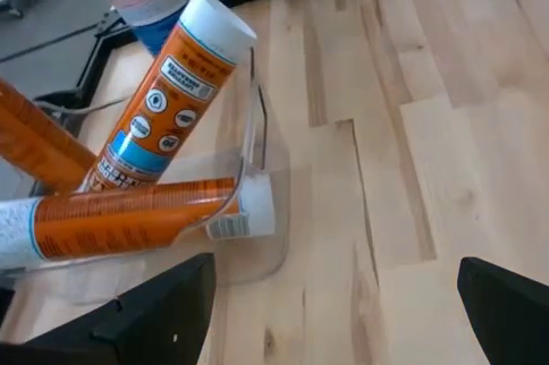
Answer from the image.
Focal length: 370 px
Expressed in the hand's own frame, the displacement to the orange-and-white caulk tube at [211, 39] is 0.076 metres left, 0.078 metres up and 0.169 metres forward.
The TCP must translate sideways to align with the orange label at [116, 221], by 0.145 metres left.
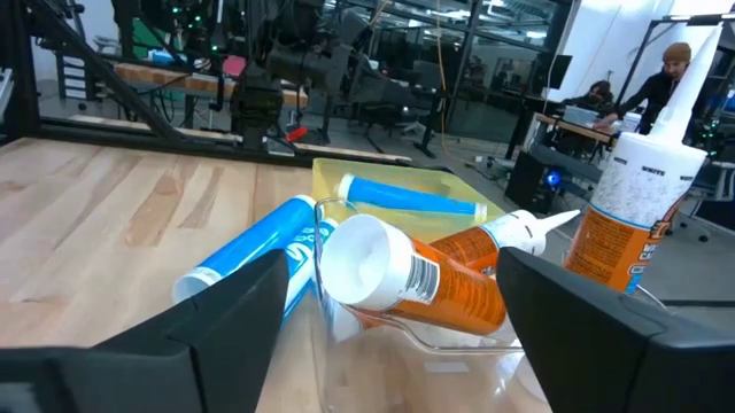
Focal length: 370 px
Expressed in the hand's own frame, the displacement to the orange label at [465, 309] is 0.050 metres right, 0.085 metres down and 0.094 metres forward.
